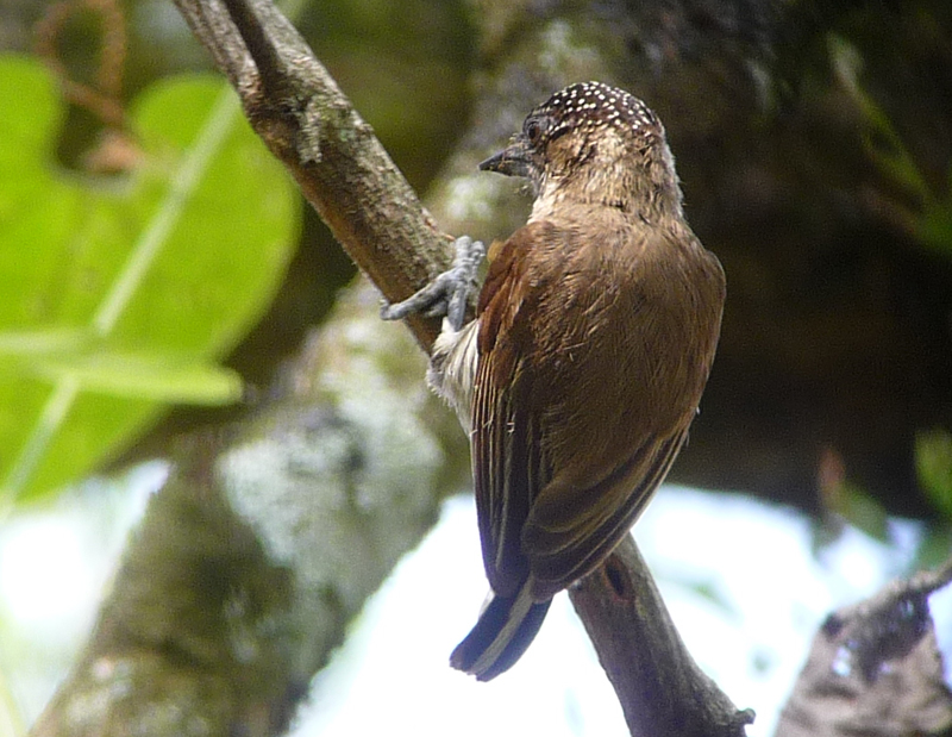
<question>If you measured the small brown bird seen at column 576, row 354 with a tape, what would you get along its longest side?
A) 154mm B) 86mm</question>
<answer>B</answer>
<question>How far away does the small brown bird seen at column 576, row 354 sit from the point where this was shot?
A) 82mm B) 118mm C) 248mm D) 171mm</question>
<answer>C</answer>
